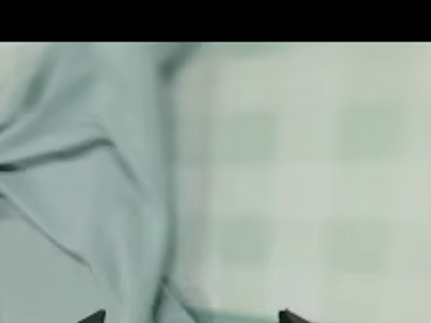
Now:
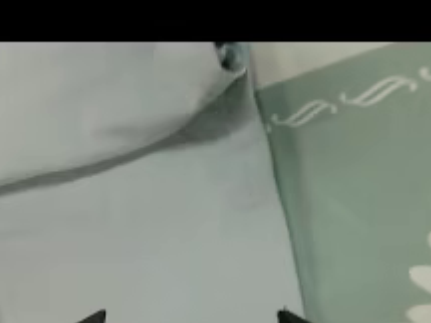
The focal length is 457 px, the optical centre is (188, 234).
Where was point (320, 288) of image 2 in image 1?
out of view
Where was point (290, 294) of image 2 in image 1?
out of view
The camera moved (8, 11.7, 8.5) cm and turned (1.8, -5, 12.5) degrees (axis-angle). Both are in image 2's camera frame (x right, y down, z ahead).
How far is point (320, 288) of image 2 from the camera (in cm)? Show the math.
Match in image 1: out of view, so can't triangulate
Estimated depth: about 26.2 cm
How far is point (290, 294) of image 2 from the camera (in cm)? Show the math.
Match in image 1: out of view, so can't triangulate
Estimated depth: about 27.3 cm
